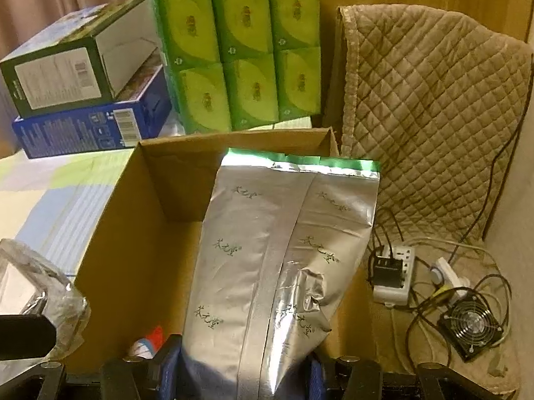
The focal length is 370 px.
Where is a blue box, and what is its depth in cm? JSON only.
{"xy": [137, 116], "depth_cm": 56.2}
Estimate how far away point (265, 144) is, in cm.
37.9
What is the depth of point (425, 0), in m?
0.503
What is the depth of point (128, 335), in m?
0.352
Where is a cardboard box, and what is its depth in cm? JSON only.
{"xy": [85, 58], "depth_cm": 48.2}
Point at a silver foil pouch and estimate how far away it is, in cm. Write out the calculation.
Pixel: (286, 226)
Endpoints: (192, 287), (333, 314)
Size in the image = √((333 − 192)² + (314 − 287)²) = 144 px
Physical size ≈ 5.0 cm
Depth = focal length × physical size / size in the image = 370 × 5.0 / 144 = 12.8 cm
